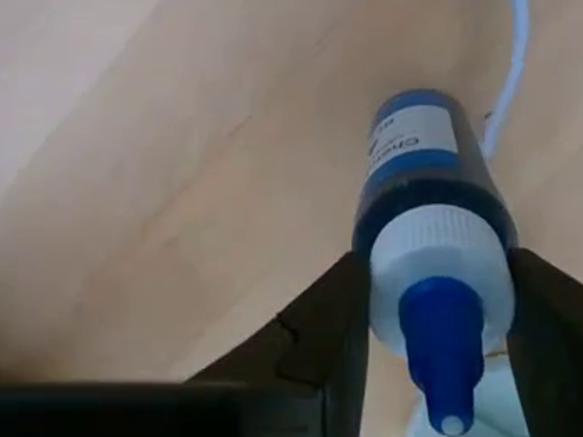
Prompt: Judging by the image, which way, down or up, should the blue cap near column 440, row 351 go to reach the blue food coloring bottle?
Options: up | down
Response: up

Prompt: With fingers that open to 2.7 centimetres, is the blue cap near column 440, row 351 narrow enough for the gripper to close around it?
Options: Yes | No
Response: Yes

